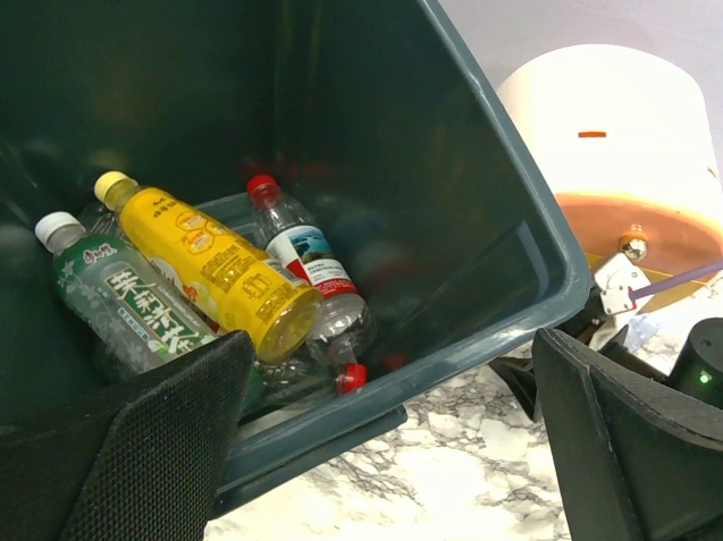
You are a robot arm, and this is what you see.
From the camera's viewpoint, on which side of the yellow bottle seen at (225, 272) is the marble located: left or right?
right

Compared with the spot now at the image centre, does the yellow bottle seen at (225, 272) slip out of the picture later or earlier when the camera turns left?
later

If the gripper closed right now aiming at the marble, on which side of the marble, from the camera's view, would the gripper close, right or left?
left

